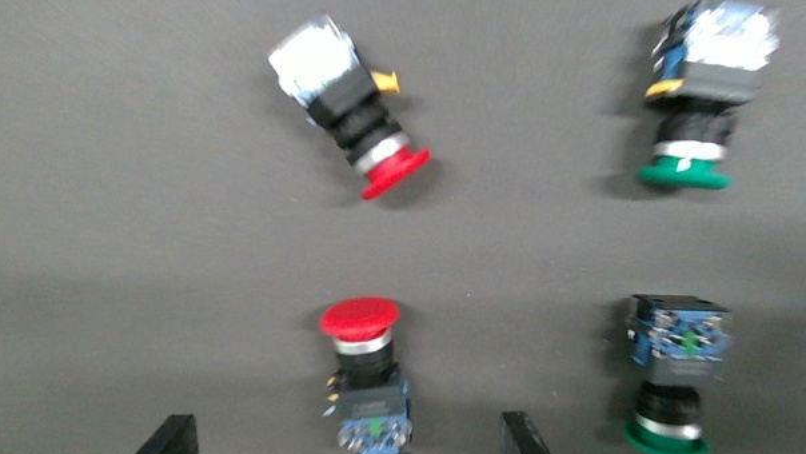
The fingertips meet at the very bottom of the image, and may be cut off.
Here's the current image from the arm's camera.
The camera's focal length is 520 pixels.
How do I reposition the tool tip sideways and up or down so it's aimed at the red-capped button seen at (x=362, y=318)? Measure in mm. Just the number. Count right and up as positive. 0, 22
How far to go forward till I'm level with the red-capped button seen at (x=362, y=318)? Measure in mm. Just the number. 88
